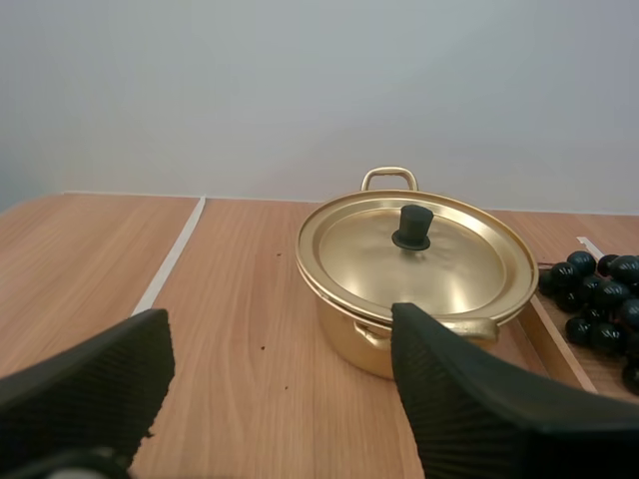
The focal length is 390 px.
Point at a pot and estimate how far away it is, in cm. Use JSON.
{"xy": [377, 248], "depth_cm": 27.7}
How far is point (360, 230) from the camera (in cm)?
30.4
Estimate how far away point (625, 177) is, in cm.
47.3
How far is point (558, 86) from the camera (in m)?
0.420
